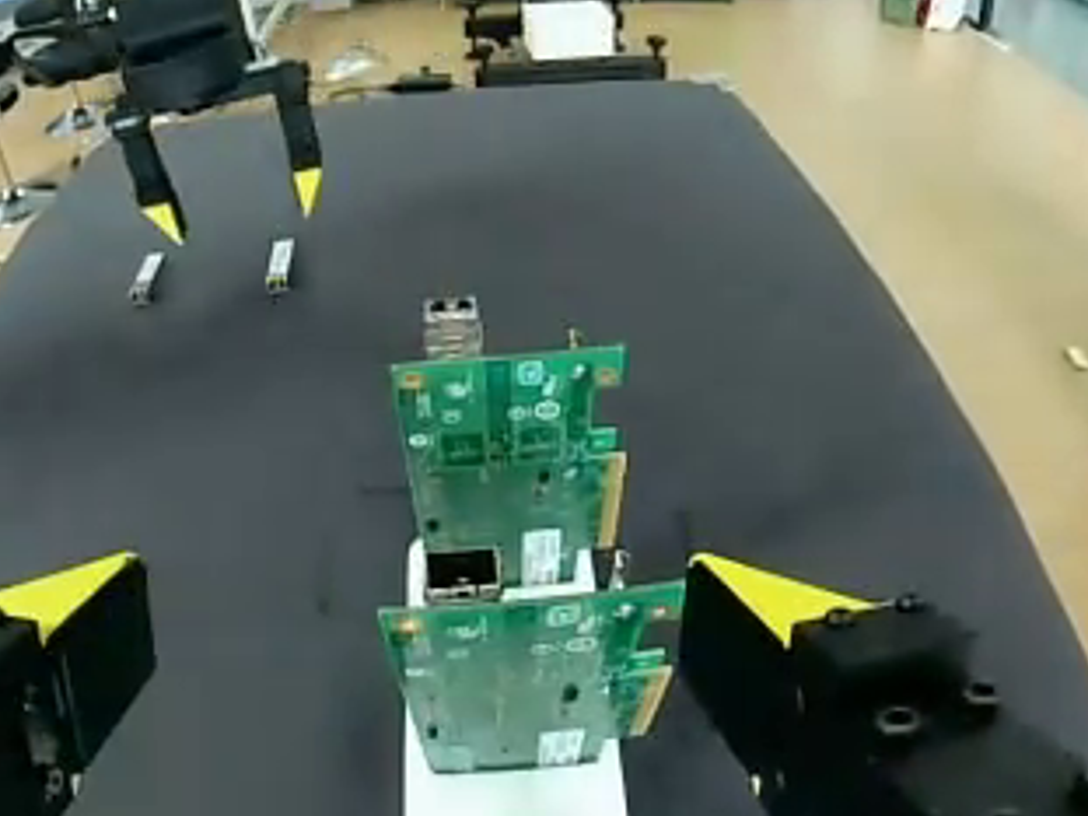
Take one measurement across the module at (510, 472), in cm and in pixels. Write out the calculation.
Physical size ≈ 6.6 cm
Endpoints: (411, 481), (621, 464)
Apparent size = sqrt((621 - 411)^2 + (481 - 464)^2) = 211 px
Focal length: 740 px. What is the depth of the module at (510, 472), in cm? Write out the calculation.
Depth = focal length * physical size / apparent size = 740 * 6.6 / 211 = 23.1 cm
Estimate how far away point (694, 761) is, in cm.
22.7
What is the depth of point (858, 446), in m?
0.33
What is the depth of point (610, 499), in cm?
23.8
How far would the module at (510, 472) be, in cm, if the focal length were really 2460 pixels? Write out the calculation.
Depth = focal length * physical size / apparent size = 2460 * 6.6 / 211 = 76.9 cm
